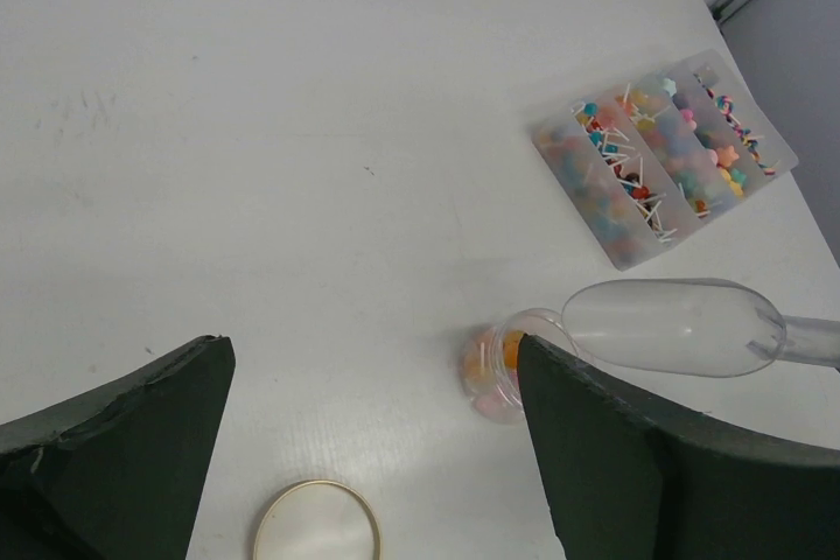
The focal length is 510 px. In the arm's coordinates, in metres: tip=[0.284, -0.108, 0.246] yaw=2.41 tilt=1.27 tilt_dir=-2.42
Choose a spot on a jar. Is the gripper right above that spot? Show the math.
Jar: pixel (488, 364)
Spot straight below the gripper: (255, 423)
Offset right in the image ≈ 0.171 m
Offset up in the image ≈ 0.049 m
Image right, in the arm's axes = (cos(yaw), sin(yaw)) = (cos(2.41), sin(2.41)) = (-0.744, 0.668)
Image up, in the arm's axes = (-sin(yaw), cos(yaw)) = (-0.668, -0.744)
Move = offset right × image right + offset up × image up = 0.171 × (-0.744, 0.668) + 0.049 × (-0.668, -0.744) = (-0.160, 0.078) m
Target = tip + move = (0.284, -0.108) + (-0.160, 0.078) = (0.124, -0.030) m
Distance to move = √((-0.160)² + 0.078²) = 0.178 m
Lined up (within 0.02 m)? 0.178 ≥ 0.02, so no
